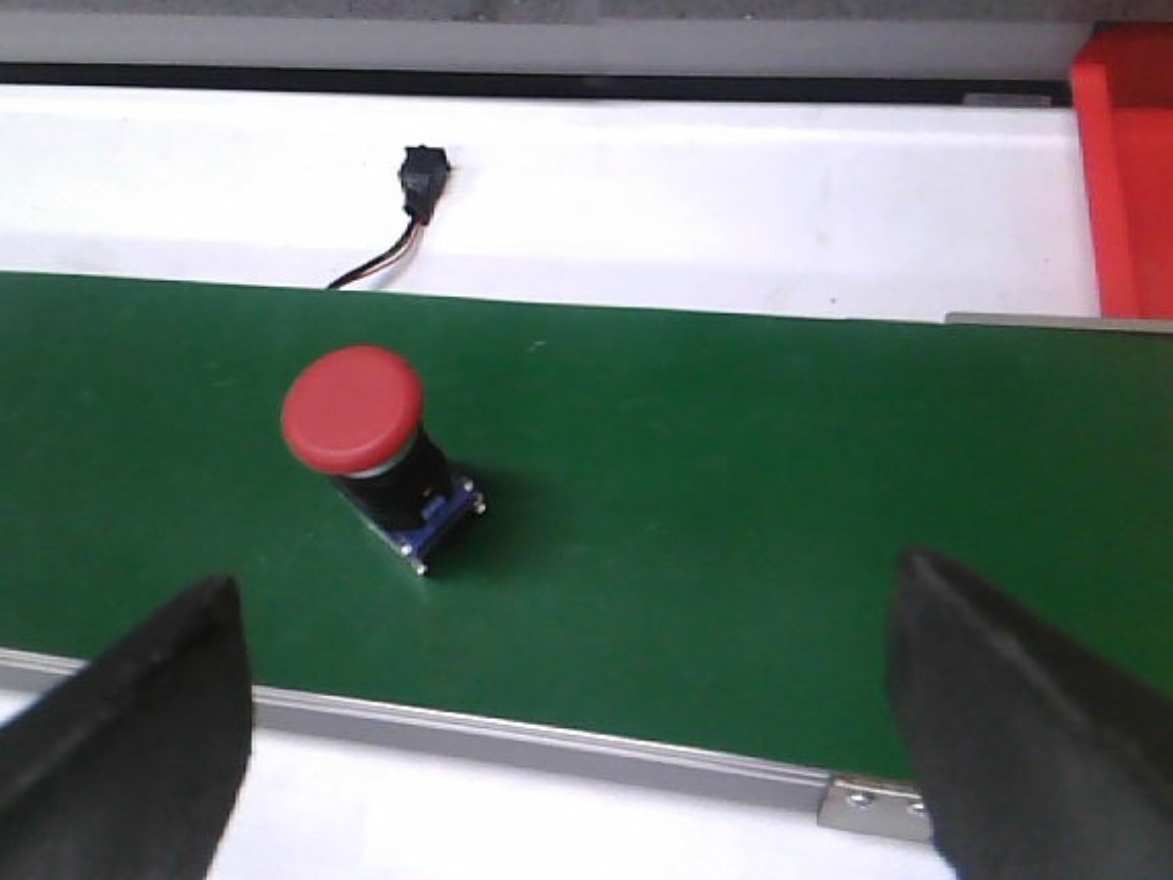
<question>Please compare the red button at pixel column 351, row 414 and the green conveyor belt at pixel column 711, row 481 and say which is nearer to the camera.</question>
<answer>The red button is in front.</answer>
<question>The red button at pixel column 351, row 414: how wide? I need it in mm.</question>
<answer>It's about 35 millimetres across.</answer>
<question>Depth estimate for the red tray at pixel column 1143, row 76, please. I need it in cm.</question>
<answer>The camera is 44.0 centimetres from the red tray at pixel column 1143, row 76.</answer>
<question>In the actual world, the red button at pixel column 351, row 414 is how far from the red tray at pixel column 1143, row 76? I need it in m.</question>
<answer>roughly 0.384 metres</answer>
